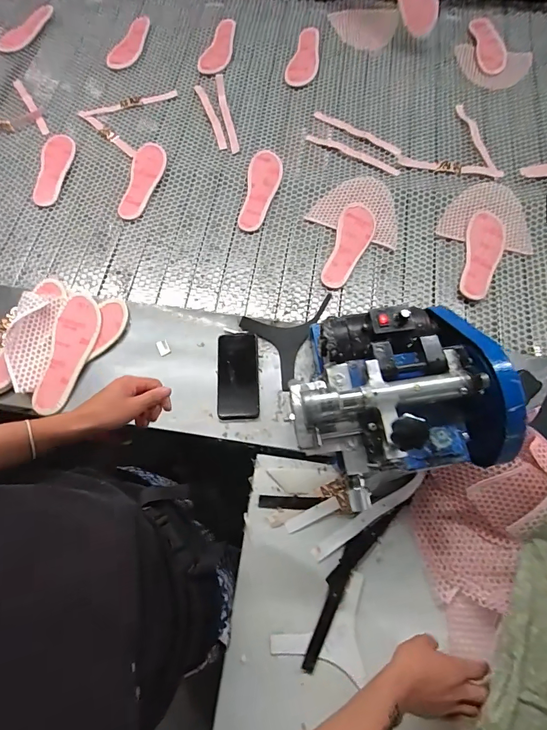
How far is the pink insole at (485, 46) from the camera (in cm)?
104.5
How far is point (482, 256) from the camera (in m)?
0.804
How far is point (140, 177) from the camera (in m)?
0.904
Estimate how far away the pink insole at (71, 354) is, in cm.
72.3
